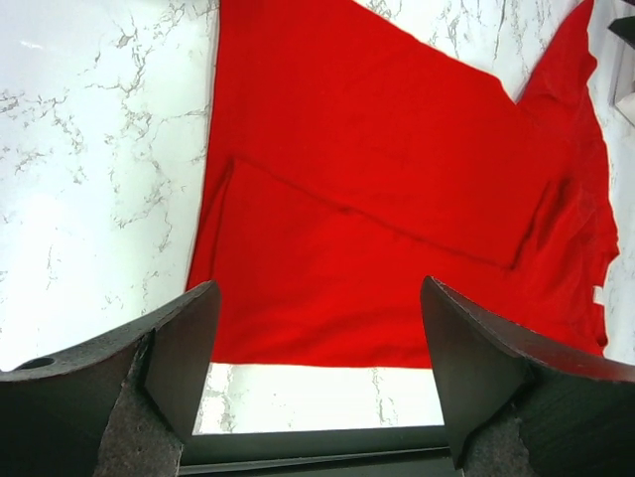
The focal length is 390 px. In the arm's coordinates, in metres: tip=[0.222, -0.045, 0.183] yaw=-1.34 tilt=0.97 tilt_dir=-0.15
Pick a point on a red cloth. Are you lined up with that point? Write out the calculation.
Red cloth: at (375, 164)
Spot straight below the gripper: (214, 263)
Gap right in the picture ≈ 0.156 m
Gap up in the picture ≈ 0.090 m
Picture right, in the arm's axes = (cos(yaw), sin(yaw)) = (cos(-1.34), sin(-1.34)) = (0.229, -0.973)
Picture up, in the arm's axes = (-sin(yaw), cos(yaw)) = (0.973, 0.229)
Move = gap right × picture right + gap up × picture up = 0.156 × (0.229, -0.973) + 0.090 × (0.973, 0.229) = (0.123, -0.131) m
New position = tip + move = (0.222, -0.045) + (0.123, -0.131) = (0.345, -0.176) m
Distance to move = √(0.123² + (-0.131)²) = 0.180 m
Lined up (within 0.02 m)? 0.180 ≥ 0.02, so no
